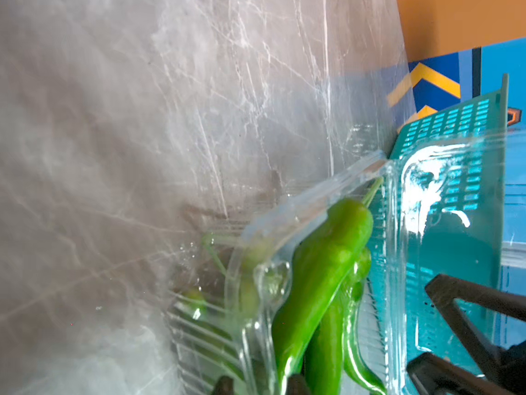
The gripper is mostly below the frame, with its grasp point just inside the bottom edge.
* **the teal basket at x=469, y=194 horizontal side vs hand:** right
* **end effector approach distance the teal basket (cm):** 17.2
